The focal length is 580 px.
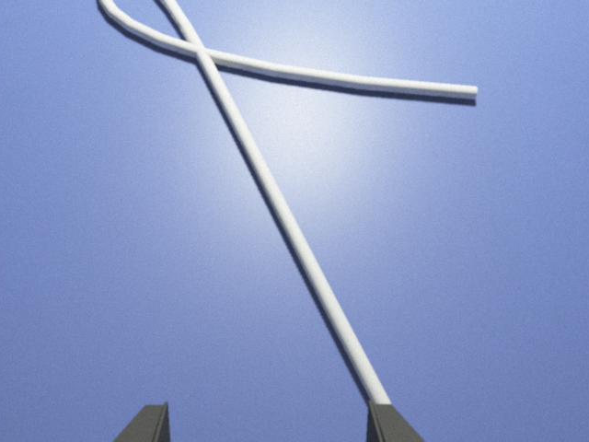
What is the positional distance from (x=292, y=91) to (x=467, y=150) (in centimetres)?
7.6

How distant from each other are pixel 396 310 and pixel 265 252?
0.050 metres

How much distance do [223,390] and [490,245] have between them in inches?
4.35

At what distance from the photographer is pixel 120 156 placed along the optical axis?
0.225m

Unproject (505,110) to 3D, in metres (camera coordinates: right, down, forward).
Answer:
(0.089, -0.046, 0.249)

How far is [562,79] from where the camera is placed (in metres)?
0.260

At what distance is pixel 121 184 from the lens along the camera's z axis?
21.9 cm

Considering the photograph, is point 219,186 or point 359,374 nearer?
point 359,374

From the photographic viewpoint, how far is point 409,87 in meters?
0.246

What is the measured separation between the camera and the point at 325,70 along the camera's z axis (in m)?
0.254

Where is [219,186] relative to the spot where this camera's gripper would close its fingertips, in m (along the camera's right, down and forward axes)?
(-0.024, -0.055, 0.106)

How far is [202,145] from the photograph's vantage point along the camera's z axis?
0.230 metres

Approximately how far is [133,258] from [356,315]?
0.267 ft

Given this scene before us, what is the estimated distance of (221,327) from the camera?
19.5cm

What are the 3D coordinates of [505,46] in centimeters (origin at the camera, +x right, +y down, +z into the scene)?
(9.6, -7.9, 26.8)

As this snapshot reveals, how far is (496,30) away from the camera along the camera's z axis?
0.893 feet

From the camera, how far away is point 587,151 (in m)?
0.242

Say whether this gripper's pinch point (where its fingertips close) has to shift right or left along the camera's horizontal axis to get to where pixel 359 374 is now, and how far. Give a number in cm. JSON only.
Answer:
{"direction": "right", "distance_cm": 2.6}

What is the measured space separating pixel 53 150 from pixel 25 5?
8.5 cm

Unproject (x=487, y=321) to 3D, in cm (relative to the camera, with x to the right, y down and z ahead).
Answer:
(6.6, 3.5, 20.3)

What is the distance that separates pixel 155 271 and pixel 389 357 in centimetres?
8.6
